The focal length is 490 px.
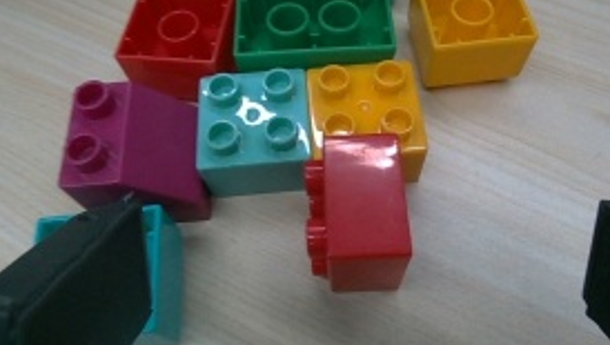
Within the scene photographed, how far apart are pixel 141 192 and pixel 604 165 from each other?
0.449 ft

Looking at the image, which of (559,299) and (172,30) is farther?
(172,30)

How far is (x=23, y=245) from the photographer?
5.81 inches

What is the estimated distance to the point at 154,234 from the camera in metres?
0.124

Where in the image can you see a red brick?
(359, 212)

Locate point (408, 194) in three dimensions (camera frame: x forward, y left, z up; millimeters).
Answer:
(146, -32, -7)

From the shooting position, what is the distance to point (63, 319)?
63 millimetres

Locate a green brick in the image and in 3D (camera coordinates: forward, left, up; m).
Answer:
(317, 23), at (0.163, -0.004, 0.050)

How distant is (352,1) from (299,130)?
0.180ft

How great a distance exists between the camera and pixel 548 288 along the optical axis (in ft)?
0.428

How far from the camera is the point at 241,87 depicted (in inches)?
5.66

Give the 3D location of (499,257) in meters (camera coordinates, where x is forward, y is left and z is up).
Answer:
(0.135, -0.056, -0.024)

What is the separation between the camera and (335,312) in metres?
0.131

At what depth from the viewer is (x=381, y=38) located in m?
0.151

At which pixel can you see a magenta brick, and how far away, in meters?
(125, 145), 0.126 meters

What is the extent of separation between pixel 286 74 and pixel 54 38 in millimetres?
102

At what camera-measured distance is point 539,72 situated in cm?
16.4

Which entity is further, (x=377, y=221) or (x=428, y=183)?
(x=428, y=183)

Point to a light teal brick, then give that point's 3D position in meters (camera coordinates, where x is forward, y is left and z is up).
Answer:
(252, 130), at (0.137, 0.014, 0.012)

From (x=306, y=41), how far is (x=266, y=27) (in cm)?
1.5
